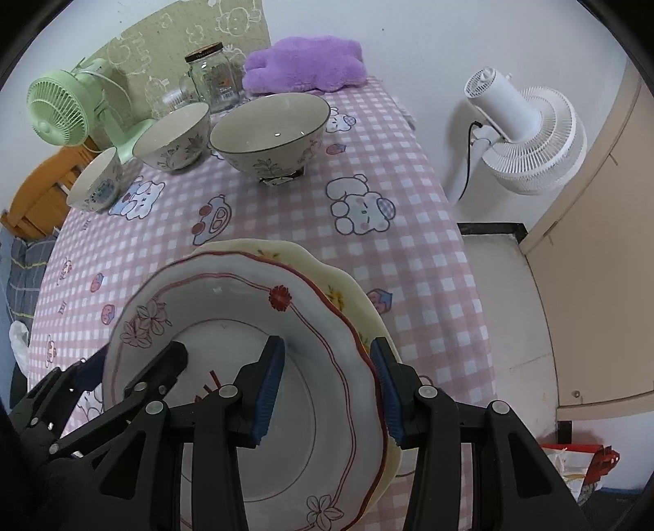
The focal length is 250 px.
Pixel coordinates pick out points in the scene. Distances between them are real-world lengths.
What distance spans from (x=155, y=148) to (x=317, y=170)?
0.258 m

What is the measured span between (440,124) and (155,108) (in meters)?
0.734

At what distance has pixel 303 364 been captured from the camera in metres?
0.117

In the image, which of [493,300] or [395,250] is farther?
[493,300]

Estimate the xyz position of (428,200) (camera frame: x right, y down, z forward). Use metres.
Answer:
(0.108, -0.083, 0.237)

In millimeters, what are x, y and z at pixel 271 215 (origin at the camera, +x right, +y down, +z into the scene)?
(-54, -66, 246)

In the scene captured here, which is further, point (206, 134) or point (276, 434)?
point (206, 134)

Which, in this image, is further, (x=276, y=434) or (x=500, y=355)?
(x=500, y=355)

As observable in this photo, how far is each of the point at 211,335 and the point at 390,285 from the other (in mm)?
142

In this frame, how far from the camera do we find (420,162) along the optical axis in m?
0.263

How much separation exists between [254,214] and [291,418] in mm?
201

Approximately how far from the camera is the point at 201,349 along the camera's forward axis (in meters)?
0.135

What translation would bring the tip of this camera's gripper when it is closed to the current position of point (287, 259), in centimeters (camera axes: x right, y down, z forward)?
(-2.4, -4.9, 2.6)

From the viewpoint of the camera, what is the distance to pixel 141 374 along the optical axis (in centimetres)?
9.8

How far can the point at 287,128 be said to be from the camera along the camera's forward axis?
0.252 meters

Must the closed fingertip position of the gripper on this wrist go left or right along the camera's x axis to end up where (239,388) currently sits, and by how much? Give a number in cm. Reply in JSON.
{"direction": "left", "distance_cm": 3.1}

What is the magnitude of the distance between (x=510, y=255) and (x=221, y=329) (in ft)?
4.261

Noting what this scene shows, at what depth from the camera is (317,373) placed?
0.111m

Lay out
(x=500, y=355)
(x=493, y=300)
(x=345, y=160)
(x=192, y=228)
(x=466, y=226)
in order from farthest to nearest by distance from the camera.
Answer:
(x=466, y=226), (x=493, y=300), (x=500, y=355), (x=345, y=160), (x=192, y=228)

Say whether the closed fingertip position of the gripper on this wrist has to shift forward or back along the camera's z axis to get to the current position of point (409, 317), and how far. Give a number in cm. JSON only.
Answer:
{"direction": "forward", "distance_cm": 6.2}

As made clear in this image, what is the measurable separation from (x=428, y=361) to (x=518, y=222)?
1207 mm

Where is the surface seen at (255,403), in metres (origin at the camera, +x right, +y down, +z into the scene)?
(-0.023, 0.040, 0.072)

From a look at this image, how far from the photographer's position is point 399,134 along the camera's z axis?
290mm

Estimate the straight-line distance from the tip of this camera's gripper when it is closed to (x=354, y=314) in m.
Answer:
0.024

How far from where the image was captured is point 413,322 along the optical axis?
189 millimetres

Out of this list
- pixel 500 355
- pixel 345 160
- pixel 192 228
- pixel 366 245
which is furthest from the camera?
pixel 500 355

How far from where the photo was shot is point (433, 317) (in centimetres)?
18.9
